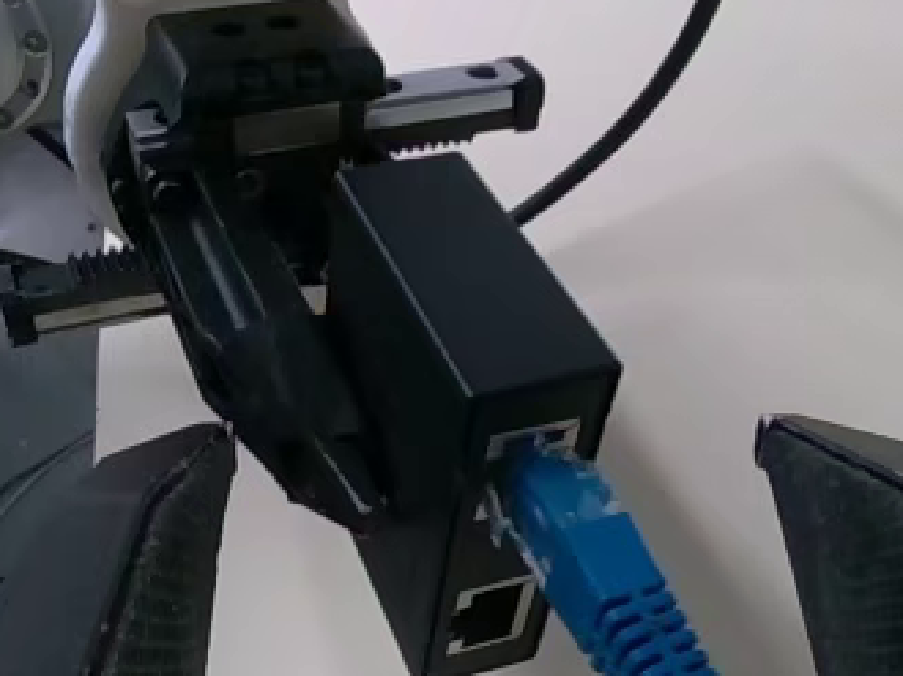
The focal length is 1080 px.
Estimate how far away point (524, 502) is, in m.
0.122
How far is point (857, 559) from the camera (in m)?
0.083
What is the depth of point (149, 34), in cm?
17.8
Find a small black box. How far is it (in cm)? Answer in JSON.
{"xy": [472, 351], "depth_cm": 12.2}
